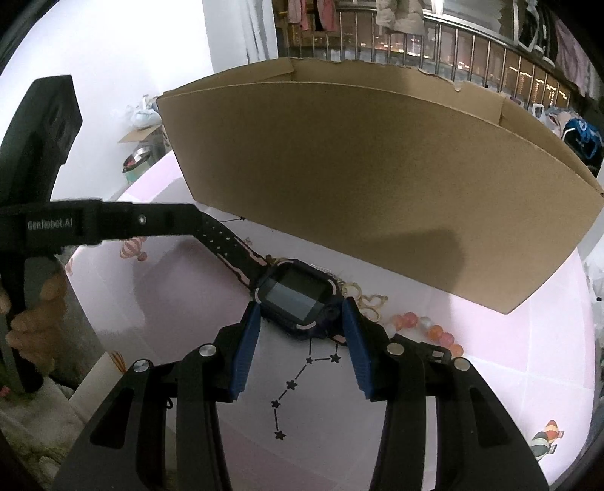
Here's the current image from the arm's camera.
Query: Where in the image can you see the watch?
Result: (x=296, y=297)
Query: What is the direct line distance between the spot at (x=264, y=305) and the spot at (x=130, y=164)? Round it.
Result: Around 49 in.
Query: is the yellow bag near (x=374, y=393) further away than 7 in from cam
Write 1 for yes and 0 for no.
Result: There isn't a yellow bag in this view.
